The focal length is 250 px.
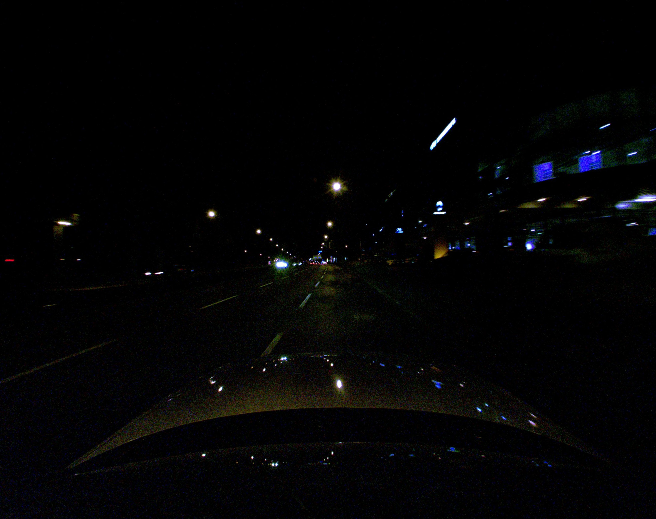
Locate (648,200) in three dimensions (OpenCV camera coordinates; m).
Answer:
(28.84, -5.16, 22.41)

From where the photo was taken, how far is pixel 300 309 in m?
7.62

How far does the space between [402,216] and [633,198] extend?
2009cm

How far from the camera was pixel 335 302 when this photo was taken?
8624 mm

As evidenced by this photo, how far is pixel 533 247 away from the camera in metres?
11.7

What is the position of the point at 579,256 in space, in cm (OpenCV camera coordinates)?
(1013, -7, 1007)

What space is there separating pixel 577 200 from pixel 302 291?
2569 centimetres

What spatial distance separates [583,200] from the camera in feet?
71.1

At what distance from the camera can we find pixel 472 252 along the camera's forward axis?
2102cm

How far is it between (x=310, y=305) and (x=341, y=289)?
408cm

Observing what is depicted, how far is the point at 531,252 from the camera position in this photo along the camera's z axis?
11444 mm

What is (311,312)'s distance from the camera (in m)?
7.11

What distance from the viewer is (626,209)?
1020 inches

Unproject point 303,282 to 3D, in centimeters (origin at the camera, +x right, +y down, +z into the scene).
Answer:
(-190, 160, 1598)

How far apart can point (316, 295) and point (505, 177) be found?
7658 millimetres

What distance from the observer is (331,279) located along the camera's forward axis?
59.6 ft

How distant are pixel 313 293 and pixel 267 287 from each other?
12.7 feet
